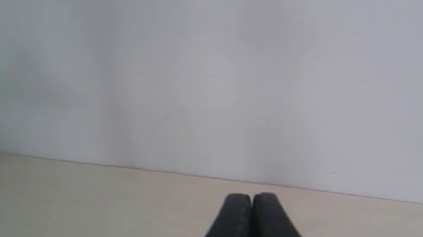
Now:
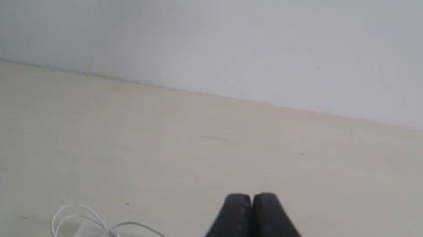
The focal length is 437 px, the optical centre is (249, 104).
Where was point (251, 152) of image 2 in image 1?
out of view
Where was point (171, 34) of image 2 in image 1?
[321, 148]
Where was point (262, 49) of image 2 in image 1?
[407, 156]
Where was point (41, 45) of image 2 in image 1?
[219, 163]
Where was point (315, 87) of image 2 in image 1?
out of view
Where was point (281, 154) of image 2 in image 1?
out of view
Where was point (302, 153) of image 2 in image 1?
out of view
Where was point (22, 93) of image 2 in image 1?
[211, 210]
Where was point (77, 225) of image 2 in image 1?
out of view
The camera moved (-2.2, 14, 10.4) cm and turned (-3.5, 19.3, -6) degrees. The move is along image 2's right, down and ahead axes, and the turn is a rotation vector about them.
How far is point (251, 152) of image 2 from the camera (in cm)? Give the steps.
Same point in image 1: out of view, so can't triangulate
Estimated depth ≈ 57.4 cm
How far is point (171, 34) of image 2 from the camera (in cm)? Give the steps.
Same point in image 1: (321, 148)
Lens distortion: small
Corrected for the turn = (321, 148) rotated by (3.5, -19.3, 6) degrees = (169, 121)
Parallax in y = 121 - 34 = 87 px
Pixels from centre = 121 - 104 = 17 px
Depth = (focal length * move down - pixels from centre * move ahead) / parallax = (437 * 14 - 17 * 10.4) / 87 = (6118 - 176.8) / 87 = 5941.2 / 87 = 68.3 cm
